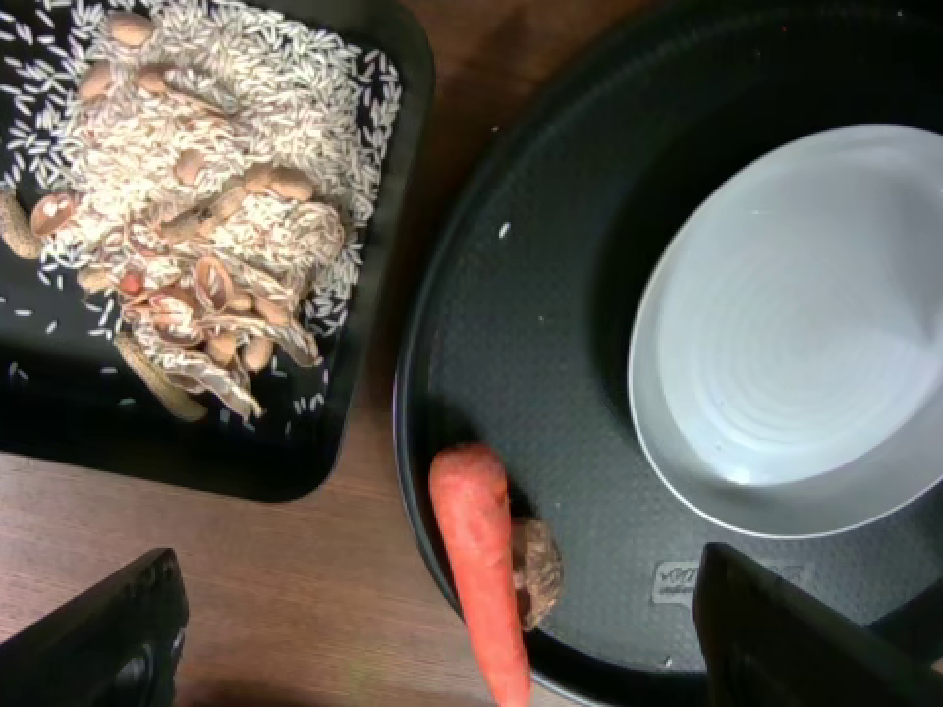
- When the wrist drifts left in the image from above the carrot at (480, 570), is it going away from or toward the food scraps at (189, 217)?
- toward
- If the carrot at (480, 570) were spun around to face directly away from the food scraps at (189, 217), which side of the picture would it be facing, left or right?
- right
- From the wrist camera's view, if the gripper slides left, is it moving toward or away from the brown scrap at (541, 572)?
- away from
